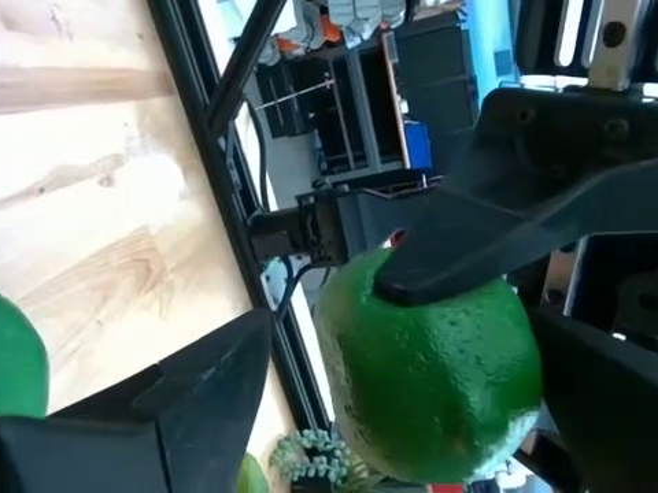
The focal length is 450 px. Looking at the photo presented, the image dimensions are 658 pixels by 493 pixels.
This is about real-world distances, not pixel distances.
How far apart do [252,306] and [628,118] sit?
0.465 metres

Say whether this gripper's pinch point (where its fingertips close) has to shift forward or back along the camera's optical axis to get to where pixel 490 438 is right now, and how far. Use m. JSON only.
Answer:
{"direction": "back", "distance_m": 0.027}

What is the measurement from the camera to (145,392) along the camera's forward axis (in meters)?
0.065

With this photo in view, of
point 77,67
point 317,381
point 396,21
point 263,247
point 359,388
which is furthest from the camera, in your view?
point 396,21

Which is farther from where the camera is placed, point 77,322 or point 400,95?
point 400,95

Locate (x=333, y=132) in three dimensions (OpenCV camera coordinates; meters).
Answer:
(0.049, -1.038, 4.024)

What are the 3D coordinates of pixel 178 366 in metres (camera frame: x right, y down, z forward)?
(-0.025, 0.020, 0.074)

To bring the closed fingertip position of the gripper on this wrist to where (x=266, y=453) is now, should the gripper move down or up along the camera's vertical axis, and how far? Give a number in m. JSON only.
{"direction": "down", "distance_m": 0.211}

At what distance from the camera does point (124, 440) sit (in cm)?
5.2

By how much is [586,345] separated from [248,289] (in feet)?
1.518

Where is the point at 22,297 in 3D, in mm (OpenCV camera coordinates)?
(-164, 28, 246)

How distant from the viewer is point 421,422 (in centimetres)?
8.4

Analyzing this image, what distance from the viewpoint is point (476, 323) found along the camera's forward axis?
0.284 feet

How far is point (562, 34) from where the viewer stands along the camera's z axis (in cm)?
13.0

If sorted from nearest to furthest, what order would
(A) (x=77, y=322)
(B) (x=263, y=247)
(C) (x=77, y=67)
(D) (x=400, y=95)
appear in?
(A) (x=77, y=322) < (C) (x=77, y=67) < (B) (x=263, y=247) < (D) (x=400, y=95)

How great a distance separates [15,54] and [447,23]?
3.911 meters

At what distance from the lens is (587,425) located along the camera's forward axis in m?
0.079

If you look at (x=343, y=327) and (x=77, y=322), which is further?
(x=77, y=322)

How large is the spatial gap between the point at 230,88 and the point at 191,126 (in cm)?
5.8

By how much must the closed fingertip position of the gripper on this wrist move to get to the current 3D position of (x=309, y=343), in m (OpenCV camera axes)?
(-0.046, 0.126, 0.559)

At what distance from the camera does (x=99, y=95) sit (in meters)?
0.335

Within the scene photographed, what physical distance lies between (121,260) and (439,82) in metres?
3.951

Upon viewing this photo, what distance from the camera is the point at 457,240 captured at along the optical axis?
0.097m

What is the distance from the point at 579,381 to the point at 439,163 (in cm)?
423.5

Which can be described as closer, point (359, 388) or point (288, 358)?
point (359, 388)

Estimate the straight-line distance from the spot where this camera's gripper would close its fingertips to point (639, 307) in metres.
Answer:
0.085

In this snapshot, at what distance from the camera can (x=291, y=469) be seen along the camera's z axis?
523 millimetres
